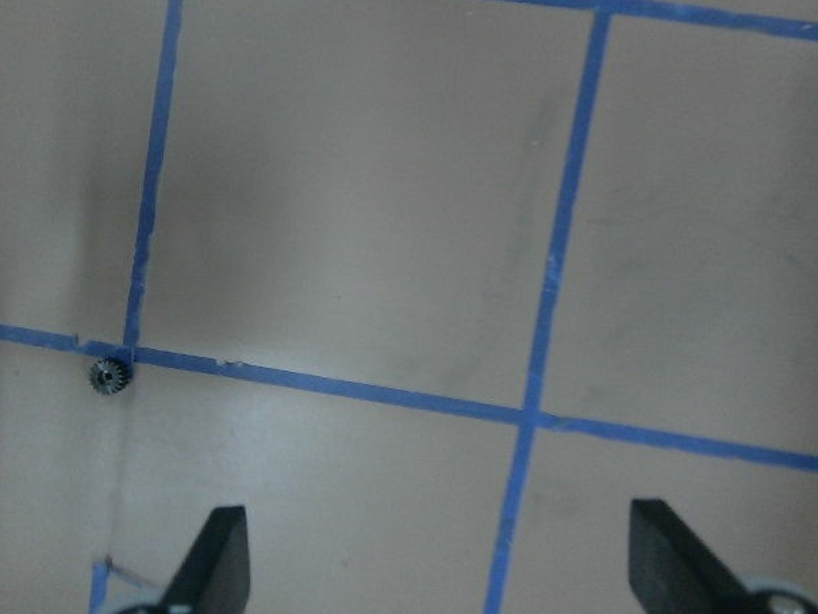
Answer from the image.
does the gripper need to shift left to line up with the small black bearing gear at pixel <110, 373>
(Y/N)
Y

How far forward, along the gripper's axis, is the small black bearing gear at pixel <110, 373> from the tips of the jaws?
22.3 centimetres

